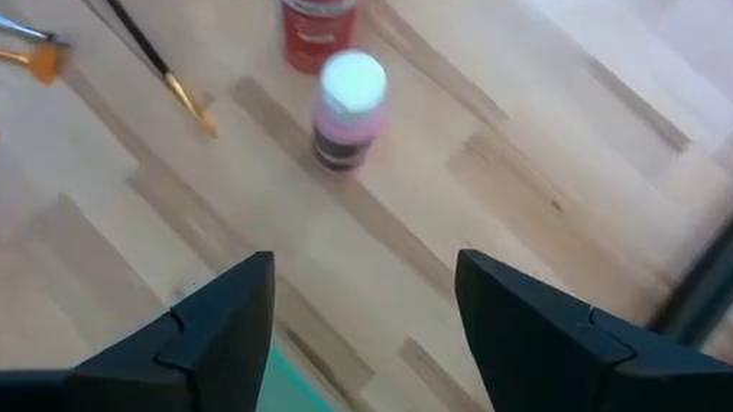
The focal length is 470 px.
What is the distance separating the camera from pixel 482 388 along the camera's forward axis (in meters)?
0.275

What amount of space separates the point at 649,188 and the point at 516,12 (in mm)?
144

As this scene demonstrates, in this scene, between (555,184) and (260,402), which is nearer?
(260,402)

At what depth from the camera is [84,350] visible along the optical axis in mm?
251

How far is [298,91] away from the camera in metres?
0.296

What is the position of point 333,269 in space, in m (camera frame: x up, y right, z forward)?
(-0.037, -0.020, 0.277)

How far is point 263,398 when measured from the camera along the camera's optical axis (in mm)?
259

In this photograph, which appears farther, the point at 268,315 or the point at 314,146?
the point at 314,146

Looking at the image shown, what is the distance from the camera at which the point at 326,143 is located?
23.2cm

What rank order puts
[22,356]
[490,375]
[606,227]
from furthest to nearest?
1. [606,227]
2. [22,356]
3. [490,375]

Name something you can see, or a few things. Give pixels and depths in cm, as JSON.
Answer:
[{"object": "red bottle", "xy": [321, 0], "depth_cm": 22.1}, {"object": "small pink paint bottle", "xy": [349, 112], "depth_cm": 19.3}, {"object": "table", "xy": [522, 155], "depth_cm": 30.5}]

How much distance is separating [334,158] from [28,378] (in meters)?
0.221

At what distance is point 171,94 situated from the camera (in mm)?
285

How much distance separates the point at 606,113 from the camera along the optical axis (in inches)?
12.50

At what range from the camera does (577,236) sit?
299 mm

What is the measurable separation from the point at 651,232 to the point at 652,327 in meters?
0.058

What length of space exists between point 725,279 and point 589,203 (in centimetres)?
8.3

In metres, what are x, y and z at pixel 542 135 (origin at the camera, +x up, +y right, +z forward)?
(0.046, 0.112, 0.309)
